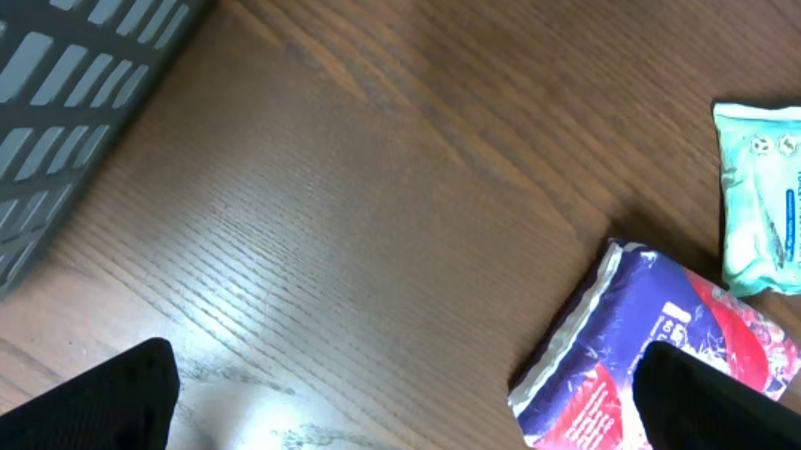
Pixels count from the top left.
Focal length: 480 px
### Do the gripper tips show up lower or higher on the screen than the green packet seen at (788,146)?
Lower.

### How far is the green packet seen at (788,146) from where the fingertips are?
Around 32.7 cm.

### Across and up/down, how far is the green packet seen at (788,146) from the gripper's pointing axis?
24.4 cm right, then 3.2 cm down.

